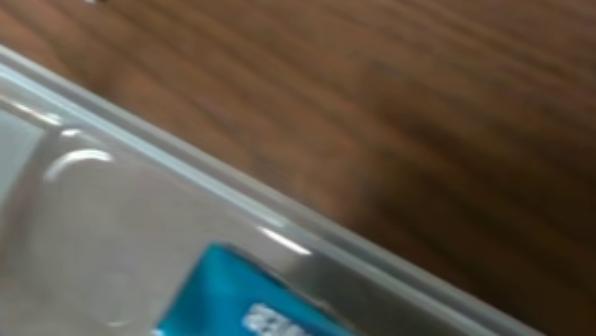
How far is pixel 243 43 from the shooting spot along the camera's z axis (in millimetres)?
264

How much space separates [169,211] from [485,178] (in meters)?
0.120

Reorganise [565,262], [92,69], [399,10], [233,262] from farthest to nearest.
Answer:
[92,69] → [399,10] → [565,262] → [233,262]

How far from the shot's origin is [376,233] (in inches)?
9.47

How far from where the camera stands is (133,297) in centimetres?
25.1

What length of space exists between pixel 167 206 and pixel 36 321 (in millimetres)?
77

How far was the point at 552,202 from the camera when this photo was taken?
0.233 metres

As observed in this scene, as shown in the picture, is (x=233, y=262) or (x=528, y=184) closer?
(x=233, y=262)

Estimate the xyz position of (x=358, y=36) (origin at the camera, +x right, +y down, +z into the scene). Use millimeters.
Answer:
(22, -51, 256)

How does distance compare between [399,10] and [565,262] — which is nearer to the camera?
[565,262]

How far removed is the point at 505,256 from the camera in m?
0.232

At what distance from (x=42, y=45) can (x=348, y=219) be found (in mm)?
161

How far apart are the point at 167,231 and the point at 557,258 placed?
0.142m

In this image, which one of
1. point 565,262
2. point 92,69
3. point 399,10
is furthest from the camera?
point 92,69

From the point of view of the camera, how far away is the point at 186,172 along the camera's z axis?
25.7 centimetres

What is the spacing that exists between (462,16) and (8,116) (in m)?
0.177

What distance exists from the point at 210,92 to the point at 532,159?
123mm

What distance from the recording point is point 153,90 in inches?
10.52

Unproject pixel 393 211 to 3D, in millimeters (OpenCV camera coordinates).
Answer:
(34, 16, 241)

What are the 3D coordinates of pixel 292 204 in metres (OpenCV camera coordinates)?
(-0.003, 0.014, 0.247)

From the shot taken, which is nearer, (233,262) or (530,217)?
(233,262)

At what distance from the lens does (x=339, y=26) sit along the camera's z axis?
258mm

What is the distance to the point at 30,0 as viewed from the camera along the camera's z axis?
0.942 feet
